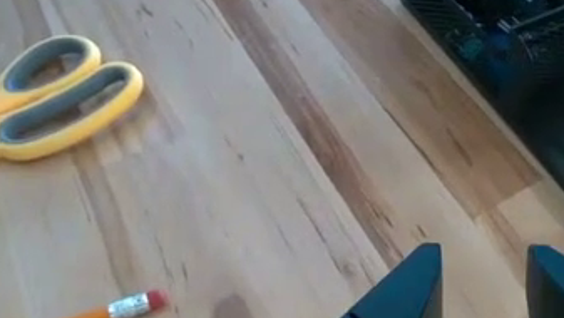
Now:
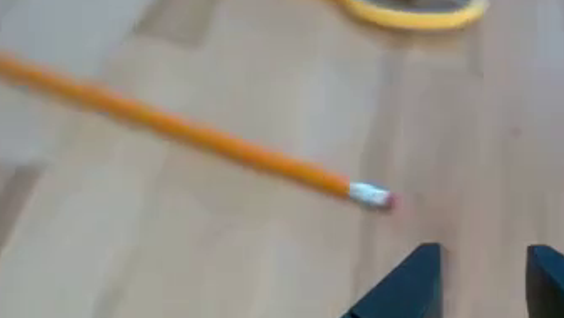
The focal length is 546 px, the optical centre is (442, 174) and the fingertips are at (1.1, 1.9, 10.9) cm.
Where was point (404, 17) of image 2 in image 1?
[75, 130]
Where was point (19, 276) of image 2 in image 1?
out of view
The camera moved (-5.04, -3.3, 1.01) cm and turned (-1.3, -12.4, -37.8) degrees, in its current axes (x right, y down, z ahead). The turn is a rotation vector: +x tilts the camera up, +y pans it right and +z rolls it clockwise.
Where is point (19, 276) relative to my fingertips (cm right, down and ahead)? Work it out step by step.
Same point in image 1: out of view, so can't triangulate
Depth ≈ 18.6 cm
Right of the camera ≈ -14.6 cm
Down from the camera ≈ 3.5 cm
From the fingertips = (right, down, depth) - fingertips = (-14.6, 3.5, 18.6) - (1.1, 1.9, 10.9) = (-15.7, 1.6, 7.7) cm
Between the fingers? no
